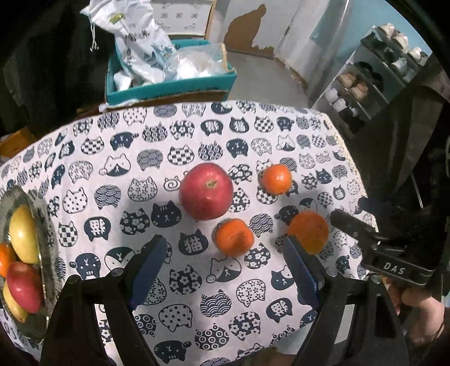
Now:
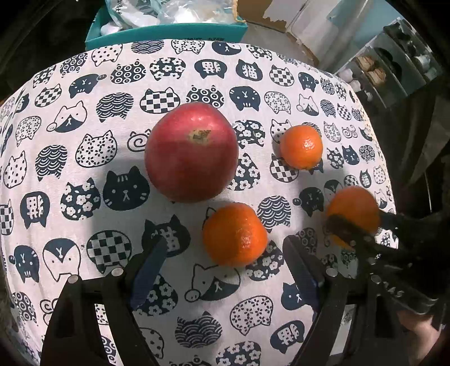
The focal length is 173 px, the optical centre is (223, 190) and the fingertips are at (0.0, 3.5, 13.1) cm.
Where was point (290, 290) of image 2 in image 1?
[277, 276]
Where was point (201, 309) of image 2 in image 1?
[217, 288]
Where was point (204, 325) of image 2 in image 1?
[219, 299]
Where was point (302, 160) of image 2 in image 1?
[277, 189]
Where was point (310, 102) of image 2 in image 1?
[287, 140]
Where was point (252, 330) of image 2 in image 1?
[252, 303]
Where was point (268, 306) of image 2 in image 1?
[262, 286]
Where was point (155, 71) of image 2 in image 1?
[174, 132]
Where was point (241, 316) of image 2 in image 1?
[243, 293]
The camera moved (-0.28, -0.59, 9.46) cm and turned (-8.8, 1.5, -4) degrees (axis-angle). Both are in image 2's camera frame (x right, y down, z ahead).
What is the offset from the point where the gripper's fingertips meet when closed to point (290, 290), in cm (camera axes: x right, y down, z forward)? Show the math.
Same point in image 1: (277, 276)
Lens distortion: too large to triangulate
Depth by eye ≈ 14.1 cm
Right of the camera ≈ 6.6 cm
Down from the camera ≈ 9.9 cm
From the fingertips = (right, down, depth) - fingertips = (6.6, 9.9, 14.1) - (0.0, 3.5, 13.1) = (6.6, 6.4, 1.0) cm
Between the fingers? no
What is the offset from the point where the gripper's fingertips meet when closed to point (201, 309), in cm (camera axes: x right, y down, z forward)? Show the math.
Same point in image 1: (217, 288)
Lens distortion: too large to triangulate
Depth by eye ≈ 11.8 cm
Right of the camera ≈ -1.8 cm
Down from the camera ≈ 9.9 cm
From the fingertips = (right, down, depth) - fingertips = (-1.8, 9.9, 11.8) - (0.0, 3.5, 13.1) = (-1.8, 6.4, -1.3) cm
Between the fingers? no
